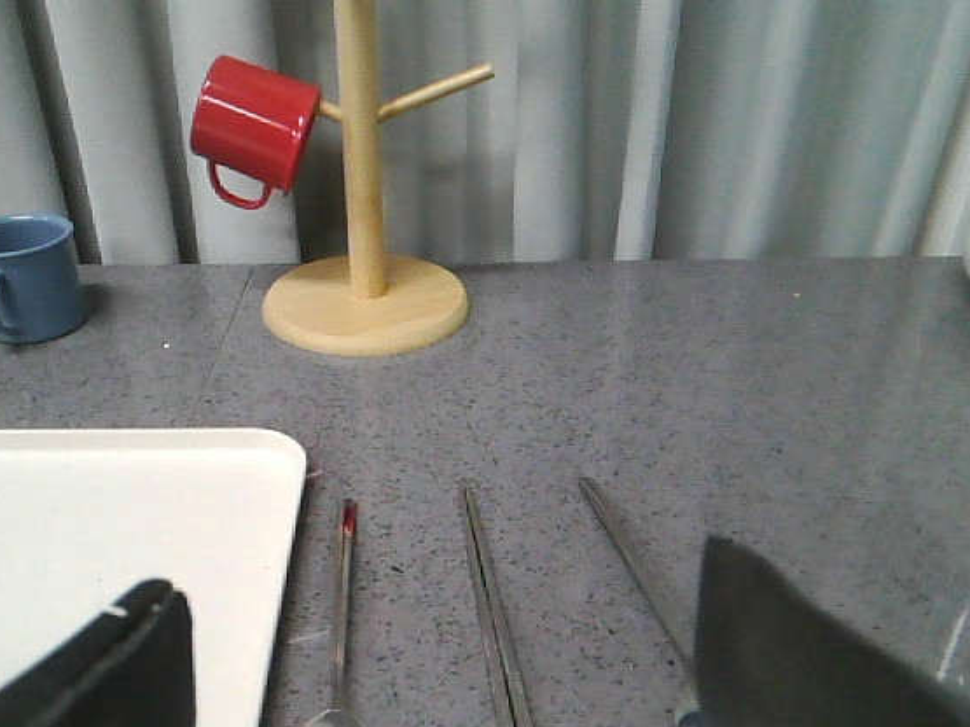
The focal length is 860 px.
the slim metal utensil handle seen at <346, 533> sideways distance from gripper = 4.7 cm to the left
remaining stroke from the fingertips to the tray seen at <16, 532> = 27.1 cm
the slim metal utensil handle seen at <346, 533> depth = 41.5 cm
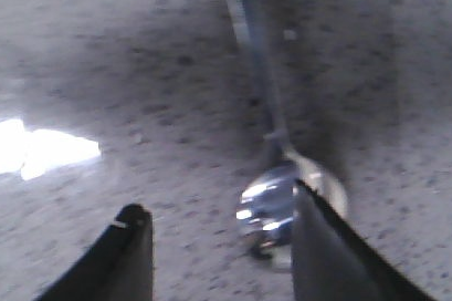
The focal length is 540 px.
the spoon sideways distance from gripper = 1.4 cm to the right
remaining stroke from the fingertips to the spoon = 6.4 cm
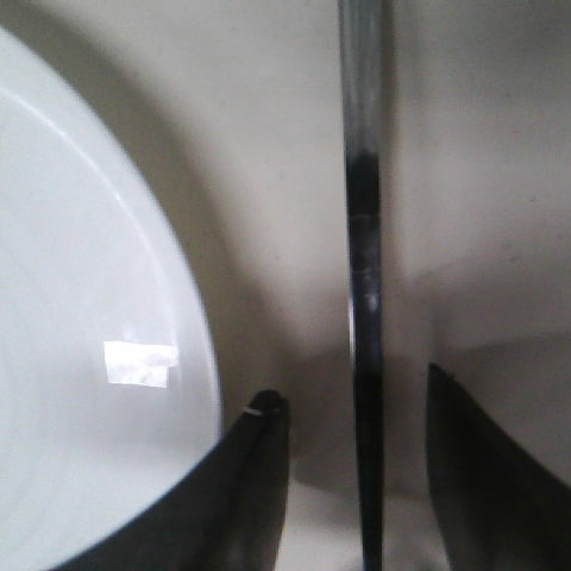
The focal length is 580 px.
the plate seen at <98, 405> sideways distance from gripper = 6.0 cm to the left
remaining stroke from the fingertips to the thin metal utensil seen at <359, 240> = 2.2 cm
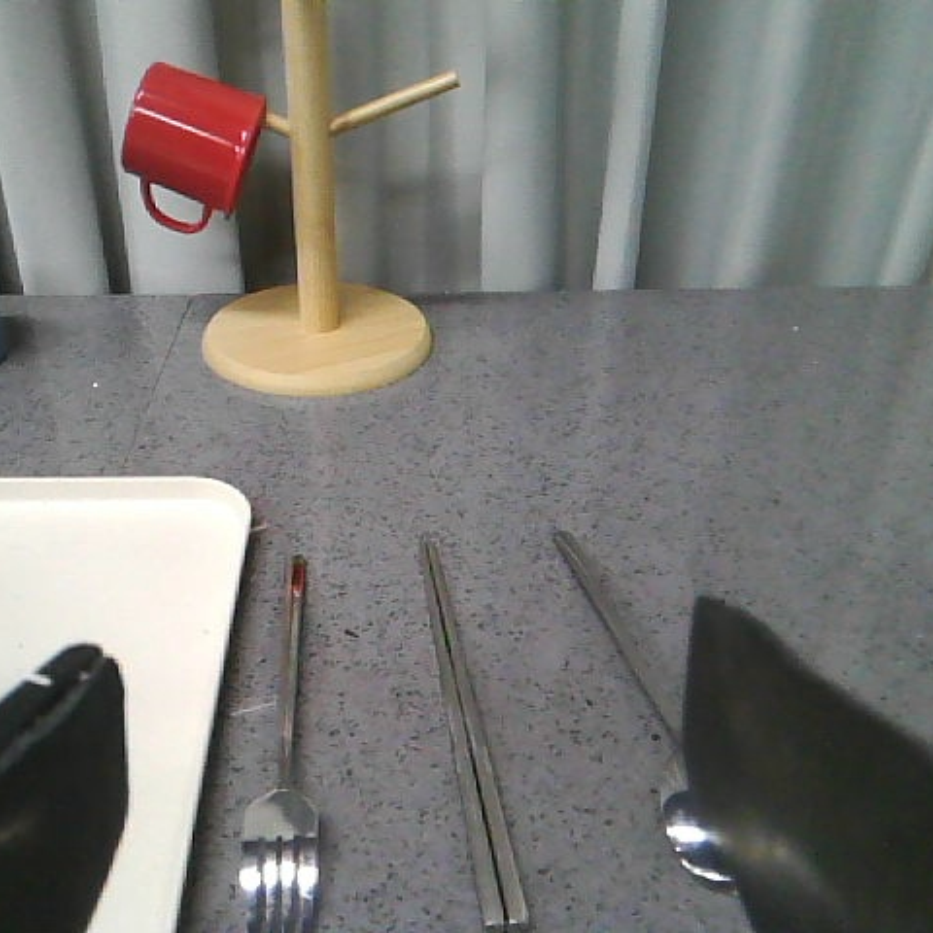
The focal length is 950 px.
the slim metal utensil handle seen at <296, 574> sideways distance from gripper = 4.8 cm to the left
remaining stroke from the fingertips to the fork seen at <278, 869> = 13.9 cm
